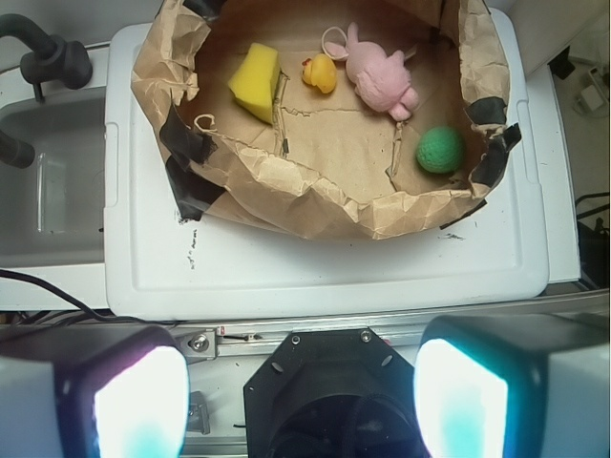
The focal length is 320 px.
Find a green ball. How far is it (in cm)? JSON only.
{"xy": [439, 149], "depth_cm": 26.3}
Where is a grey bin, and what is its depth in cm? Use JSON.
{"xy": [49, 190], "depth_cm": 31.0}
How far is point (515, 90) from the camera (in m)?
0.301
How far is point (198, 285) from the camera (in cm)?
29.5
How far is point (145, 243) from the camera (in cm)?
29.9
